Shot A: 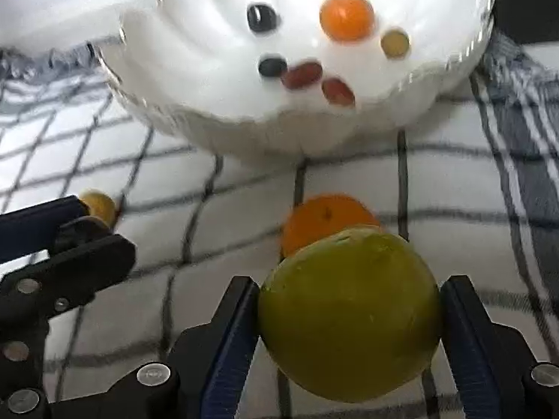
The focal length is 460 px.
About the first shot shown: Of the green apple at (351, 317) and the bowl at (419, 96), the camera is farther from the bowl.
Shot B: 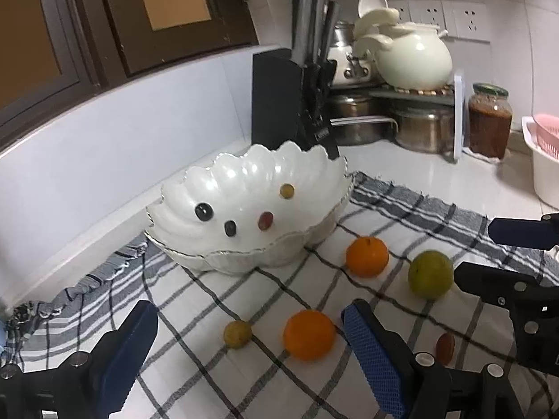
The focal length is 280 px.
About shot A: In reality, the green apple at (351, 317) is 4cm wide.
